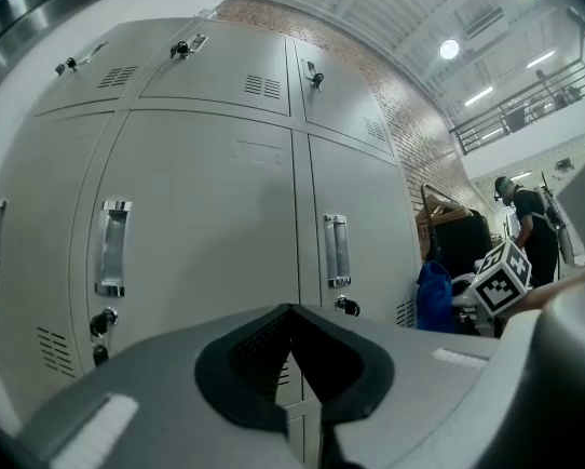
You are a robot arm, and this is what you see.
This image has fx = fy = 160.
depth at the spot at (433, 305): 0.235 metres
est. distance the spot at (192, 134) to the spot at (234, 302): 0.225 metres
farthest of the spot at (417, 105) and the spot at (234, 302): the spot at (417, 105)
